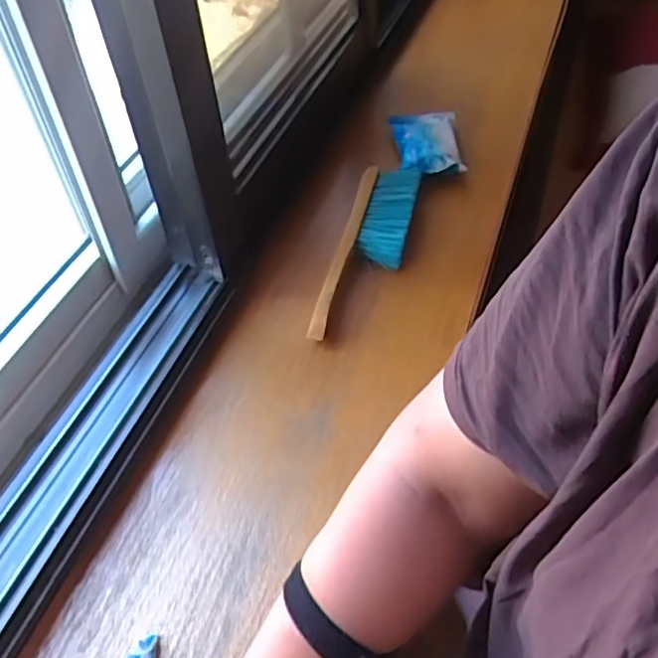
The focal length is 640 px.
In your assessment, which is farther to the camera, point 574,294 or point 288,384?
point 288,384

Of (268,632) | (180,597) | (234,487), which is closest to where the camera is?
(268,632)

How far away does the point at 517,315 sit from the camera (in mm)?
287

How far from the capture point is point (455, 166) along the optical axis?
97.0 cm

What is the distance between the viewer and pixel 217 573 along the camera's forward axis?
0.56 m

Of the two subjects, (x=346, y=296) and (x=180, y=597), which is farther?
(x=346, y=296)

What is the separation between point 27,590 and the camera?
0.54 metres

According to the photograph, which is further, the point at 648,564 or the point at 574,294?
the point at 574,294

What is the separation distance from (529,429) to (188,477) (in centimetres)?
41.8

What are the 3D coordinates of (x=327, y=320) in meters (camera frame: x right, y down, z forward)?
(-0.002, -0.010, 0.730)

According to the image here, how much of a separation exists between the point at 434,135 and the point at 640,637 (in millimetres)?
902

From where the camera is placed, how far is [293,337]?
2.434ft

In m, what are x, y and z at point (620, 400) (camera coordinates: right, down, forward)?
(0.107, 0.026, 0.235)

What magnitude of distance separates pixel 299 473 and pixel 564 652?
368mm

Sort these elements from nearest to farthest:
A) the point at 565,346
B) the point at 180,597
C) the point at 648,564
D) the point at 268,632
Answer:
the point at 648,564 < the point at 565,346 < the point at 268,632 < the point at 180,597

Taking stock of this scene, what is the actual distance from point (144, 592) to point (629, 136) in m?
0.51

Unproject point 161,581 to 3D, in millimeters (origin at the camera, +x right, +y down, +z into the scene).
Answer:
(-145, 219, 555)

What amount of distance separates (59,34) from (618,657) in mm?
591

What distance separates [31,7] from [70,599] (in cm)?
49.8

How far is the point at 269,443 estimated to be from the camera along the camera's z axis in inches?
25.86

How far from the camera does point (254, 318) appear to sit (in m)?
0.77

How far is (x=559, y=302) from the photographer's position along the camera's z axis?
0.27m

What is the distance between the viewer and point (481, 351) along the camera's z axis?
319 millimetres
